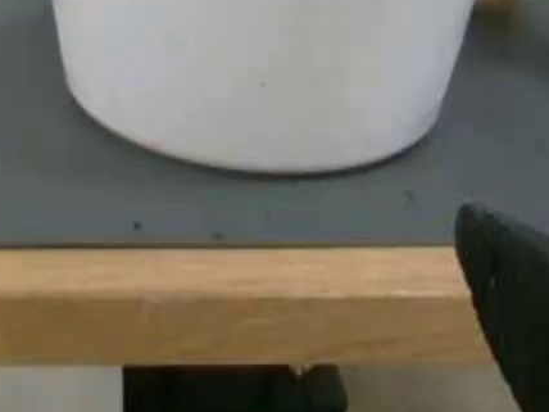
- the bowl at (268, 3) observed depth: 22.2 centimetres
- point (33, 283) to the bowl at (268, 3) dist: 11.0 centimetres
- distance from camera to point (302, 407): 130.6 centimetres
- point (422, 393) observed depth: 142.0 centimetres
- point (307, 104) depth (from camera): 24.4 centimetres
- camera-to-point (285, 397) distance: 131.7 centimetres
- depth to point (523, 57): 41.0 centimetres
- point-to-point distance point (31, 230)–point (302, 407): 113.9 centimetres
